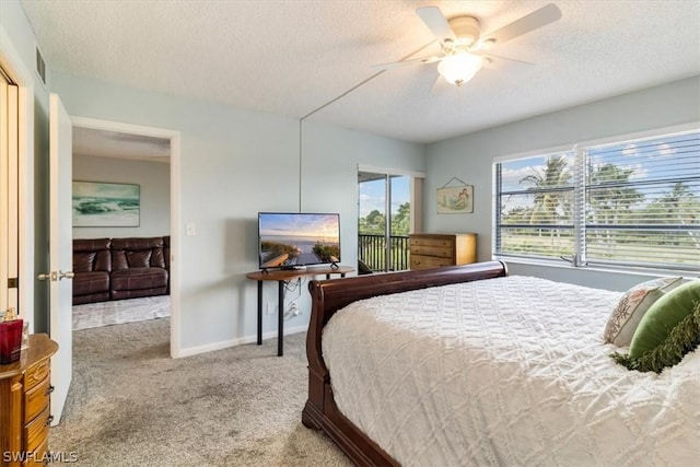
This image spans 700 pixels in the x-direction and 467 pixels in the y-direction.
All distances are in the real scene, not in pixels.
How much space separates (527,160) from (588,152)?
63 centimetres

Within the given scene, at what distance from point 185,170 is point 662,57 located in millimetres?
3881

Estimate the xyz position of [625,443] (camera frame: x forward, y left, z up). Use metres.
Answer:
(0.89, -0.69, -0.53)

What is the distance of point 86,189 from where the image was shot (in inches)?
234

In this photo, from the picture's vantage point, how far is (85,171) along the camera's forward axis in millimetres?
5961

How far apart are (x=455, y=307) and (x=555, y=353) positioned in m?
0.66

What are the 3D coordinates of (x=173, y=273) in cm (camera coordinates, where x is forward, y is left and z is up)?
(332, 166, -38)

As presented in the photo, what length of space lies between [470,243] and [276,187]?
247cm

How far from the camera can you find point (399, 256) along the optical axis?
5.18 meters

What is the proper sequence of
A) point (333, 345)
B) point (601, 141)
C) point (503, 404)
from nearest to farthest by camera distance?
point (503, 404)
point (333, 345)
point (601, 141)

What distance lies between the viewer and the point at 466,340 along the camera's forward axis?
1.39m

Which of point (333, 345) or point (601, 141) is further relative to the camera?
point (601, 141)

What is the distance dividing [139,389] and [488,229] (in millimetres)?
3920

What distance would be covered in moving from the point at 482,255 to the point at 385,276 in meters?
2.62

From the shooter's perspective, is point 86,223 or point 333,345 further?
point 86,223

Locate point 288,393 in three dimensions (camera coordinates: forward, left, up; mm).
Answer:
(2574, 450, -1162)

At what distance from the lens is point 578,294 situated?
2195mm

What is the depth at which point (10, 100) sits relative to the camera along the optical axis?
188cm

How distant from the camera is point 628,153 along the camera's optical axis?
10.8 ft

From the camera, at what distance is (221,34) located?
2.19 metres

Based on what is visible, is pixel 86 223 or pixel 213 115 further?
pixel 86 223

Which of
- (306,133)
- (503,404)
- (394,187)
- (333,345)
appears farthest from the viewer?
(394,187)

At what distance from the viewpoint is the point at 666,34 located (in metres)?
2.18
